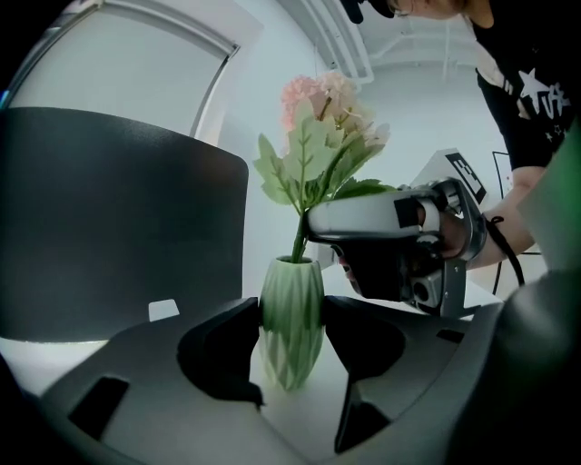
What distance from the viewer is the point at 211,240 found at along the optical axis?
0.160 metres

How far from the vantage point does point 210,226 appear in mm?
157

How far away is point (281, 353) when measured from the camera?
0.245 ft

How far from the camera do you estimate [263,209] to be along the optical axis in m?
0.358

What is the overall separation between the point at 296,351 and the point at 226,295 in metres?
0.142

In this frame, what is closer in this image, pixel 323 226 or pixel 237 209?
pixel 323 226

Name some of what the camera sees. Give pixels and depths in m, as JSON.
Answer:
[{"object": "pale green ribbed vase", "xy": [291, 305], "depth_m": 0.076}]

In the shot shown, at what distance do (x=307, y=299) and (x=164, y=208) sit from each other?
0.161 m

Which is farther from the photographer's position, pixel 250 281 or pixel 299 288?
pixel 250 281

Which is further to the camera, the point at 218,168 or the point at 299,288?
the point at 218,168

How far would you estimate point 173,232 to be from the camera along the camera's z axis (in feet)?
0.402

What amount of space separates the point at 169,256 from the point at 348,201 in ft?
0.580

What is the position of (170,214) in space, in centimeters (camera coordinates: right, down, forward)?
(-12.9, -2.0, 11.8)

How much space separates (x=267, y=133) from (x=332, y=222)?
379 millimetres

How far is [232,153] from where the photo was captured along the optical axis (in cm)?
24.8

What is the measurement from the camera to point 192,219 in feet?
0.454

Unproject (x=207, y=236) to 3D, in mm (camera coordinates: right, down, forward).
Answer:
(-104, 4, 155)

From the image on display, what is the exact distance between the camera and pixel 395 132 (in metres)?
0.461
